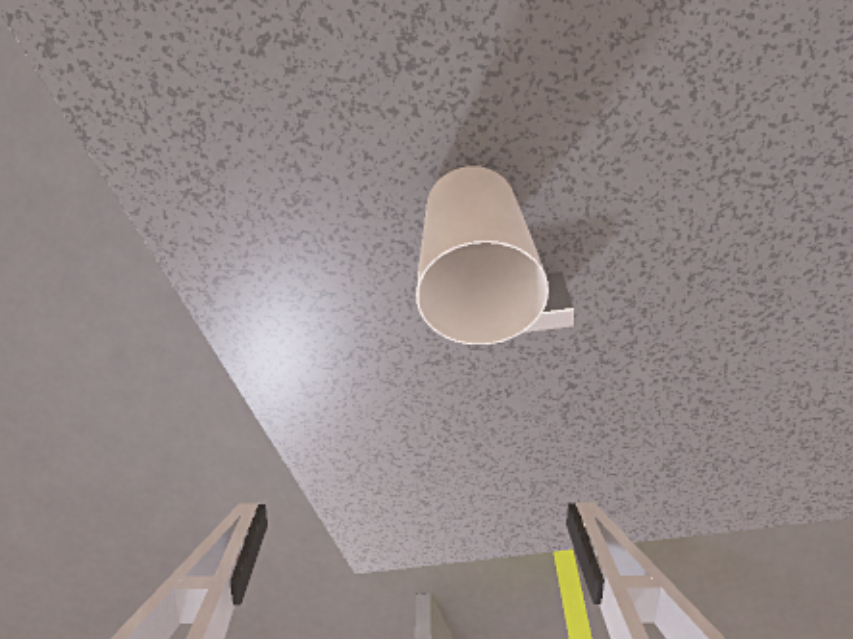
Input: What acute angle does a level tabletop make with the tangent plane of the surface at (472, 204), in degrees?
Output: 87 degrees.
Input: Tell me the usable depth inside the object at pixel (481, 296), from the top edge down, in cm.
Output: 9.1 cm.
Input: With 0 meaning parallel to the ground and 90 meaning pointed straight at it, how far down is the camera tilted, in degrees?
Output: 50 degrees.
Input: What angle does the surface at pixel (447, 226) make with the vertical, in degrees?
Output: 3 degrees.
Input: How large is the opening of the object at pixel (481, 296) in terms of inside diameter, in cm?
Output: 7.0 cm.
